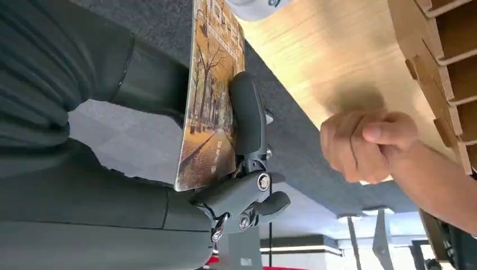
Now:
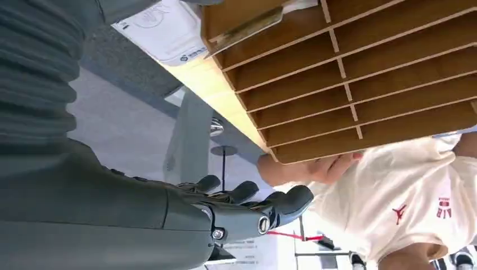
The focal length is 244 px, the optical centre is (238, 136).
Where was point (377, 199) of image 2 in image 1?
out of view
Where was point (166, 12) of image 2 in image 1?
out of view
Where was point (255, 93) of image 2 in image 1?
[451, 25]
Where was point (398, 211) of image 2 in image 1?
out of view
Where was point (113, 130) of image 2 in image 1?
[159, 155]
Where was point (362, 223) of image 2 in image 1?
out of view
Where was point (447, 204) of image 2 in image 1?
out of view
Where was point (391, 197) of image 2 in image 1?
out of view
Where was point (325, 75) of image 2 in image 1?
out of view
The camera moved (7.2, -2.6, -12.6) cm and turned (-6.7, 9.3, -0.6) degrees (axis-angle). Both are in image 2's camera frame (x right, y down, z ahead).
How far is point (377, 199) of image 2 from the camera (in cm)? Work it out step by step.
In image 1: out of view, so can't triangulate
Estimated depth ~ 65.9 cm
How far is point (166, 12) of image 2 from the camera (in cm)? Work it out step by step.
In image 1: out of view, so can't triangulate
Estimated depth ~ 23.4 cm
